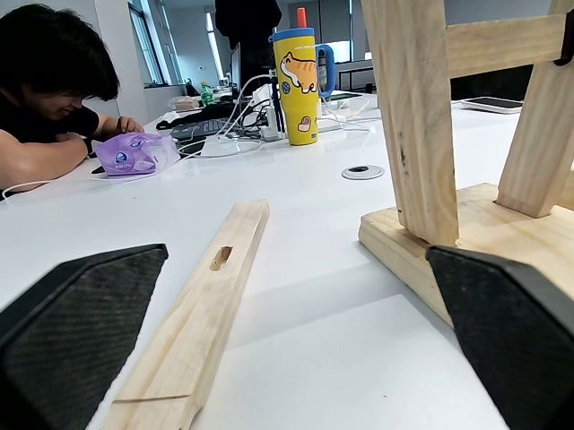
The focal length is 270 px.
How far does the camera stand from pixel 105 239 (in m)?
0.301

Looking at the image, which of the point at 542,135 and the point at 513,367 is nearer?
the point at 513,367

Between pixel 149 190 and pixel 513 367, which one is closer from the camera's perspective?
pixel 513 367

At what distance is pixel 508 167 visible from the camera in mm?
209

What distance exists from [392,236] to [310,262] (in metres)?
0.065

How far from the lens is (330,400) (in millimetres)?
124

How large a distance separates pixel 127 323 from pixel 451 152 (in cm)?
15.8

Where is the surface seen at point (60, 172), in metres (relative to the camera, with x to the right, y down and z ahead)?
(-0.527, -0.141, 0.618)

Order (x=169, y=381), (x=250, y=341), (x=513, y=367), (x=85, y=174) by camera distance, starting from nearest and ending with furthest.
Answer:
(x=513, y=367) → (x=169, y=381) → (x=250, y=341) → (x=85, y=174)

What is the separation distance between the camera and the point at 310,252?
0.231 metres

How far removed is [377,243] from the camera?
211 millimetres

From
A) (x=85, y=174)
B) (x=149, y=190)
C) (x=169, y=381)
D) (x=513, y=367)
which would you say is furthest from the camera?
(x=85, y=174)

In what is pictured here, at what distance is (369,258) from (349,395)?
110 millimetres

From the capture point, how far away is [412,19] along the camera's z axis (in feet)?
0.380

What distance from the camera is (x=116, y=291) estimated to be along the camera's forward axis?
67 millimetres

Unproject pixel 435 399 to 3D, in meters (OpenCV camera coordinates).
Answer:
(0.063, 0.072, 0.119)

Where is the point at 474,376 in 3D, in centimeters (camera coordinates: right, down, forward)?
(8.4, 6.6, 12.6)

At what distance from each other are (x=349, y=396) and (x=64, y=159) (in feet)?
2.582

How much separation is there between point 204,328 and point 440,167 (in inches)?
6.05

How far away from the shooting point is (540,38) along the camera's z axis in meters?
0.140

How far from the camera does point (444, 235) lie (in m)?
0.163

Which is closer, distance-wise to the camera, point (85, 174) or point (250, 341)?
point (250, 341)

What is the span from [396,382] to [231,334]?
94 millimetres
